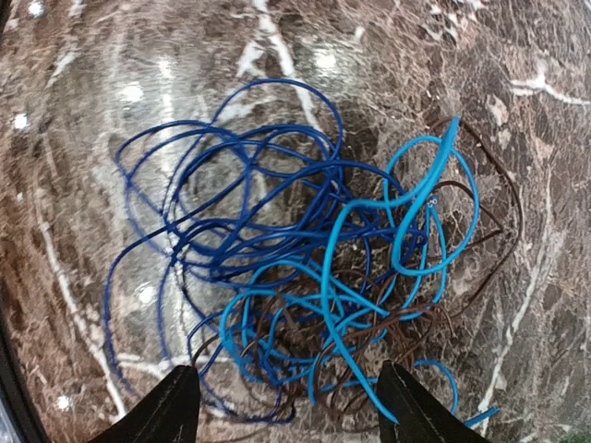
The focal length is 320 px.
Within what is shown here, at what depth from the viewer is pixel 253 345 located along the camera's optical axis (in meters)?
0.147

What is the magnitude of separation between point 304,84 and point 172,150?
0.071 meters

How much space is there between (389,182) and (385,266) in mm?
39

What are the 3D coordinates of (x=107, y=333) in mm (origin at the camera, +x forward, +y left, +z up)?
(157, 105, -65)

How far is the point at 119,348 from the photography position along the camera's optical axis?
157 millimetres

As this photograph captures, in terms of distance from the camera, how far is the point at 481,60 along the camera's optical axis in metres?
0.131

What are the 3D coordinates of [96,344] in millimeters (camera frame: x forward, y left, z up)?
(158, 115, -74)

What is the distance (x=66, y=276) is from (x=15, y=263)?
0.177 feet

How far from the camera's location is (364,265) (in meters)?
0.143

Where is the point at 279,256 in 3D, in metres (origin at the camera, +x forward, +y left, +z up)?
(0.136, 0.003, -0.015)

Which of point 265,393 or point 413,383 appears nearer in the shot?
point 413,383

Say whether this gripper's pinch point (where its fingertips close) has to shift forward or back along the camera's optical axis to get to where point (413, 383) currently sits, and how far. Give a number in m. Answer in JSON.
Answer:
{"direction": "back", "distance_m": 0.017}

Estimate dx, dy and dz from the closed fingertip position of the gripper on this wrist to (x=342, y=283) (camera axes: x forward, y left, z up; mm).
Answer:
(42, -24, 25)

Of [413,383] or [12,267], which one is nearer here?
[413,383]

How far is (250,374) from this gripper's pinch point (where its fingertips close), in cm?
6.3

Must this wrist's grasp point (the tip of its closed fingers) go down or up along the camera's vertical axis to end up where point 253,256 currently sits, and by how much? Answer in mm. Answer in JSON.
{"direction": "up", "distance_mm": 36}

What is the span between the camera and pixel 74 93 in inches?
5.82

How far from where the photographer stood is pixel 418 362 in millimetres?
145

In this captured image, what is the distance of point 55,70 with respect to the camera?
5.81 inches

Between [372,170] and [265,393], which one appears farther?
[265,393]

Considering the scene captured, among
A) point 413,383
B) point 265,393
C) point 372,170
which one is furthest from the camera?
point 265,393

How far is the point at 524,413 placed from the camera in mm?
143

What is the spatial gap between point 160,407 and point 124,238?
106 millimetres

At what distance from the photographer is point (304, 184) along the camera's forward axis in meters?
0.141

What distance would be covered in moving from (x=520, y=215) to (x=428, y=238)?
0.188 ft

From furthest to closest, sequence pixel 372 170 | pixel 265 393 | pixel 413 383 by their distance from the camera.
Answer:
pixel 265 393, pixel 372 170, pixel 413 383

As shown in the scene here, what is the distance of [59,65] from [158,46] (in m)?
0.075
